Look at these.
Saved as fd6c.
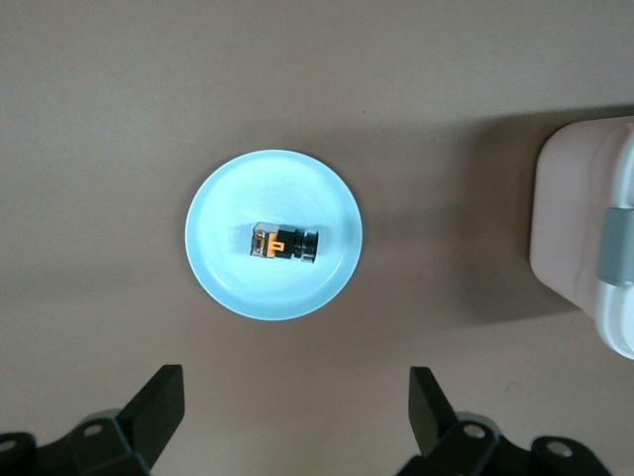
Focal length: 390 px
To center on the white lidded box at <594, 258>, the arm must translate right.
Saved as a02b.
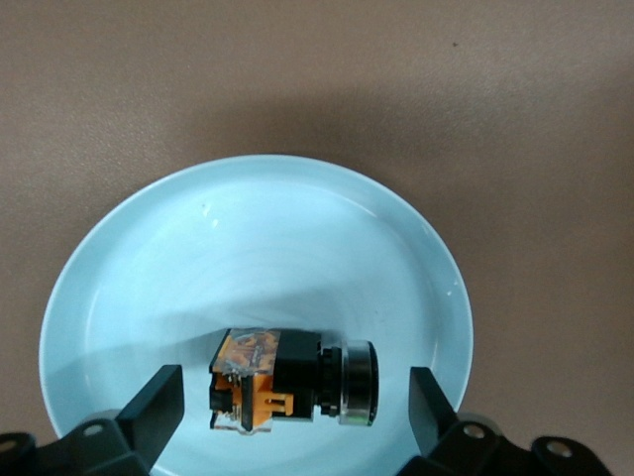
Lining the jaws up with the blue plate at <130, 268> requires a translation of 7 cm left and 5 cm up.
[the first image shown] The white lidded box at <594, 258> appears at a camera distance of 35 cm.
